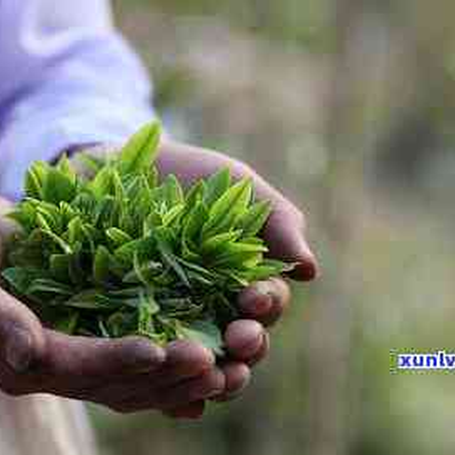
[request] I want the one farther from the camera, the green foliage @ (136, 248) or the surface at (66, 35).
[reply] The surface at (66, 35)
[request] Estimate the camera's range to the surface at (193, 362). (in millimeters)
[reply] Approx. 872 mm
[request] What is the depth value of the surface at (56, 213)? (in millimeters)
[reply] Approx. 940 mm
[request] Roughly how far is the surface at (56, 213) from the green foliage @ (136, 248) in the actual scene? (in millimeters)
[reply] Approx. 45 mm
